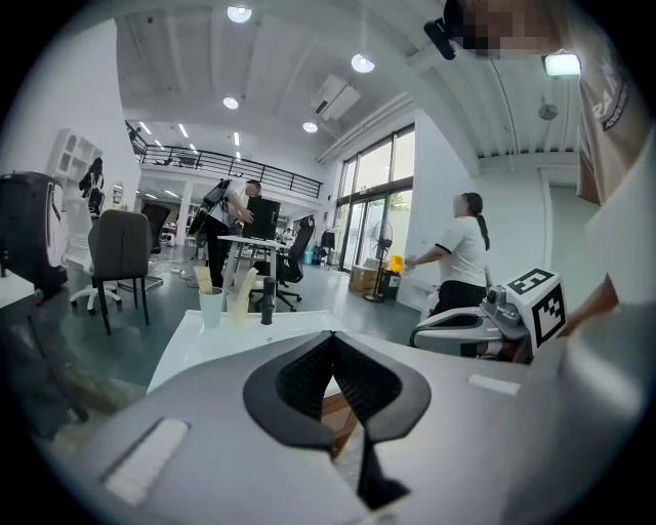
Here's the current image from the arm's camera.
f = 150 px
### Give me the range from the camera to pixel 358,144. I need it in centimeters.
Approx. 471.4 centimeters.

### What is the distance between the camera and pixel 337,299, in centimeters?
Approx. 238.1 centimeters.

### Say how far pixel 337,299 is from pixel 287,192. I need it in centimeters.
Approx. 492.3 centimeters.

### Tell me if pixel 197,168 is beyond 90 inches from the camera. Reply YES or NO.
YES.

